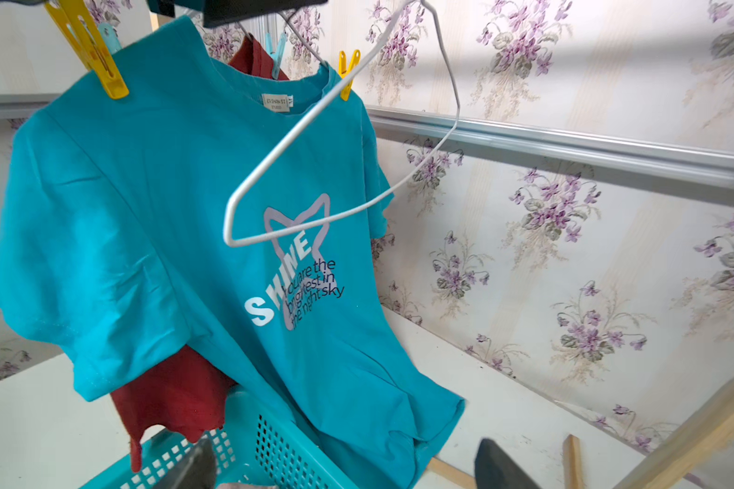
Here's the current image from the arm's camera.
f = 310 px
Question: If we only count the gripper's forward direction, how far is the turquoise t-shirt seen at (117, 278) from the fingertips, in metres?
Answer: 0.133 metres.

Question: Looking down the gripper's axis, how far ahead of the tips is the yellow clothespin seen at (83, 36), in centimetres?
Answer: 16.6 centimetres.

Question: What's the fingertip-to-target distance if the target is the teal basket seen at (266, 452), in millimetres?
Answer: 365 millimetres.

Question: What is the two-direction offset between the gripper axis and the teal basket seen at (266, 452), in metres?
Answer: 0.102 metres left, 0.284 metres down.

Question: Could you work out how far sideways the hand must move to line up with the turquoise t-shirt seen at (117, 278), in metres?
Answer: 0.160 metres left.

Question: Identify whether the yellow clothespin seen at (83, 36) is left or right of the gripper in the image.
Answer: Left.

